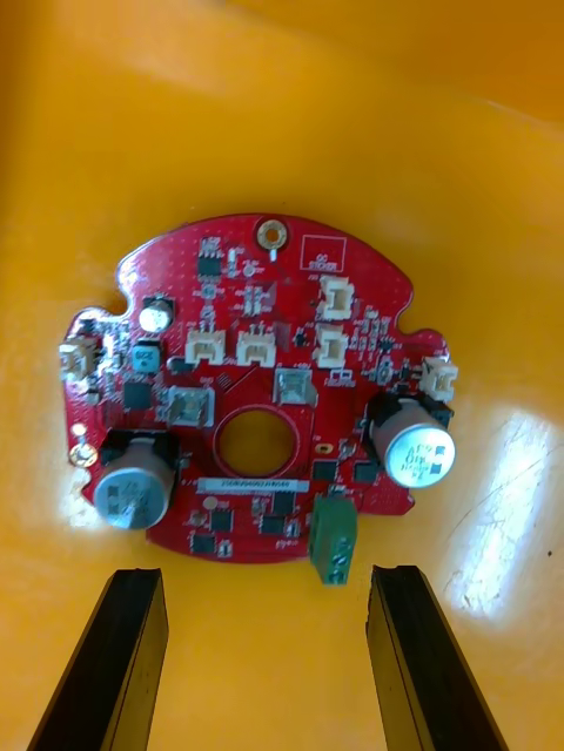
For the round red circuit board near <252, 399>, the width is 84 millimeters.
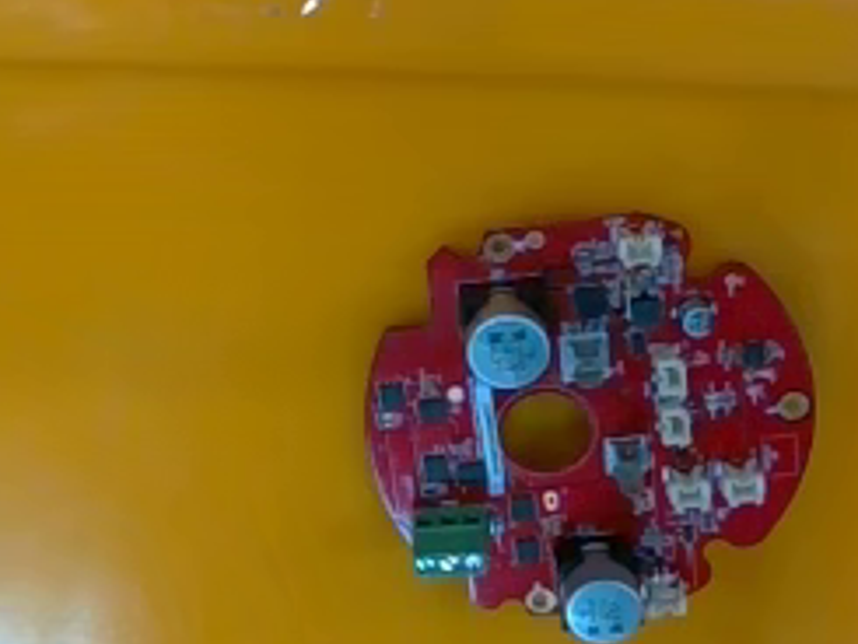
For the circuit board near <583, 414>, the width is 86 millimeters.
